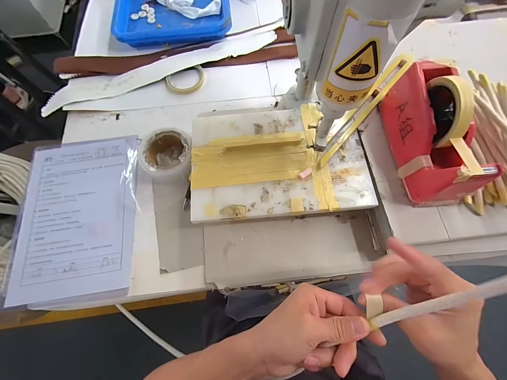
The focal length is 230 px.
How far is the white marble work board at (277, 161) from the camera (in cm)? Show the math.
Endpoints: (191, 171), (364, 153)
True span ≈ 30.0 cm
Apparent span = √((364 − 191)² + (171 − 153)²) = 174 px
Depth = focal length × true span / apparent span = 230 × 30.0 / 174 = 39.7 cm
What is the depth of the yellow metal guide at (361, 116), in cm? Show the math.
Endpoints: (408, 55), (315, 165)
True span ≈ 26.5 cm
Apparent span = √((408 − 315)² + (165 − 55)²) = 144 px
Depth = focal length × true span / apparent span = 230 × 26.5 / 144 = 42.3 cm
